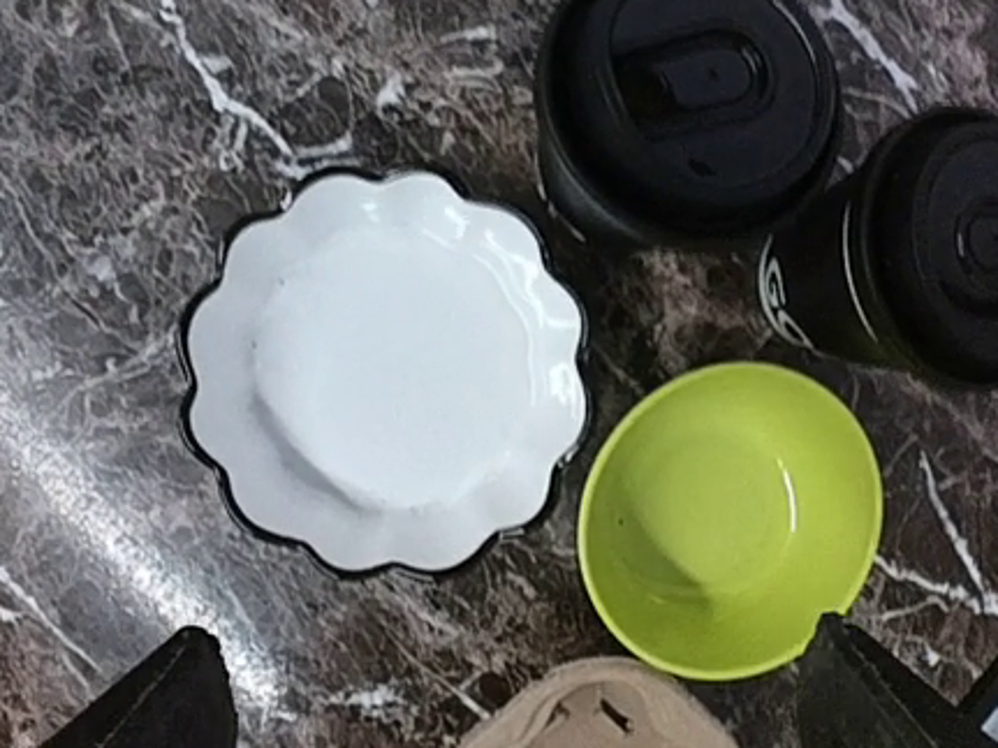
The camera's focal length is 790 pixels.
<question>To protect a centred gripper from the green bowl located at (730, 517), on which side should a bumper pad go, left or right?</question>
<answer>Right.</answer>
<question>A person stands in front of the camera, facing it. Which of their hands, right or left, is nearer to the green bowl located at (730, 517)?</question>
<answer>Left.</answer>
